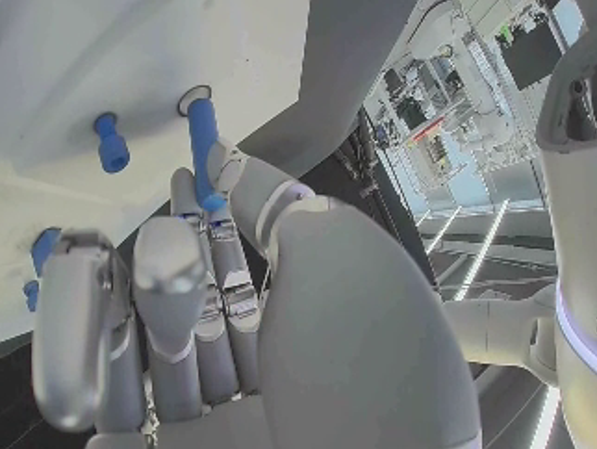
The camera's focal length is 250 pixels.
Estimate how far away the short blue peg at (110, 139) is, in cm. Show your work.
Real size ≈ 2.3 cm
Edge pixels: (104, 114), (118, 172)
Apparent size = √((118 - 104)² + (172 - 114)²) = 60 px
Depth = focal length × real size / apparent size = 250 × 2.3 / 60 = 9.6 cm
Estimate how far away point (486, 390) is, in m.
2.27
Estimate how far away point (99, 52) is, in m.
0.07
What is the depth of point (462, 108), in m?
2.38
